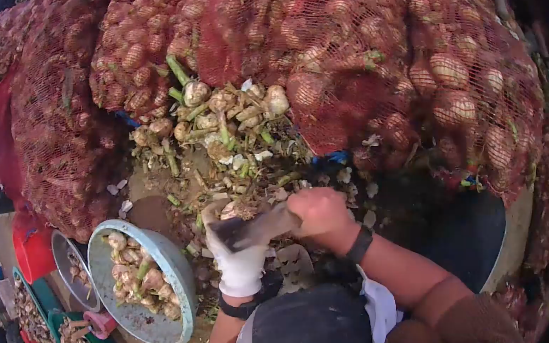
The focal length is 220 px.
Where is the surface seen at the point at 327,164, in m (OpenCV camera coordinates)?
(0.122, -0.017, 0.492)

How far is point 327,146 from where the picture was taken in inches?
16.38

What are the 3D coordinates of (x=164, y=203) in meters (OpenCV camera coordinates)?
(-0.312, 0.090, 0.558)

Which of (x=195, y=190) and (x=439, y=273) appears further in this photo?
(x=195, y=190)

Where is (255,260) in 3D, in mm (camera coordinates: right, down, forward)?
(-23, 115, 262)

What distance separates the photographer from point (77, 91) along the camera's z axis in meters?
0.311

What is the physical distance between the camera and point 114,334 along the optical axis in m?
0.579

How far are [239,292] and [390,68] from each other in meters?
0.409

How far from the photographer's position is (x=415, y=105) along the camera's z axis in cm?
27.7

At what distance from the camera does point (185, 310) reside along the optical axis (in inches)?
14.31

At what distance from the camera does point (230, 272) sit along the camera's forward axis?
259 mm

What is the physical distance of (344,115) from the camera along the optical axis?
0.319 meters

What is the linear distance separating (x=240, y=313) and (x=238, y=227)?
13.3cm

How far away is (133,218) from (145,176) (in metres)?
0.147

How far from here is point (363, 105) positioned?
29.9 cm

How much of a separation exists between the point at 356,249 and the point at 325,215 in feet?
0.225

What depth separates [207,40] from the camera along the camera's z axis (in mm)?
373

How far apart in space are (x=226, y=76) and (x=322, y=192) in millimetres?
302

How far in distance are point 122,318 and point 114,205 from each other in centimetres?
38.3
